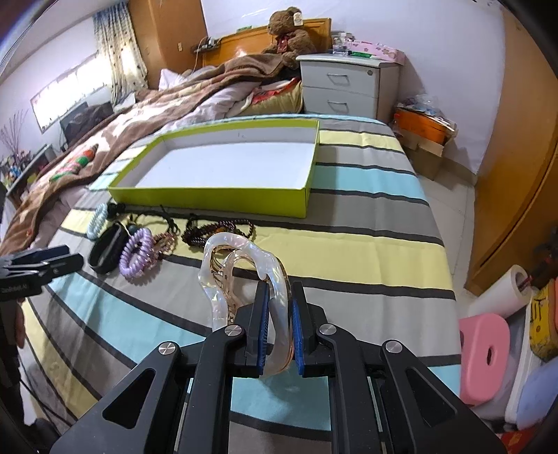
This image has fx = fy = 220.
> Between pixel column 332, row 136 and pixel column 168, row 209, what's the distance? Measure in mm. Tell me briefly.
As the crow flies, pixel column 332, row 136 to pixel column 168, row 209 is 247mm.
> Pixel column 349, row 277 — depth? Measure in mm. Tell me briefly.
Along the camera's viewing axis, pixel column 349, row 277 is 150mm out.
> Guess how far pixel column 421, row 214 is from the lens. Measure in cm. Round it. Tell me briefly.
In this image, the depth of pixel column 421, row 214 is roughly 18cm.
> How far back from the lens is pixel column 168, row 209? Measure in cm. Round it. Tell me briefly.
The depth of pixel column 168, row 209 is 23cm.
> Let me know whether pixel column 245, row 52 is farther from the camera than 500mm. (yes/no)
Yes
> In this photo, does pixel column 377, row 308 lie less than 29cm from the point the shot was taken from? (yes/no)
Yes
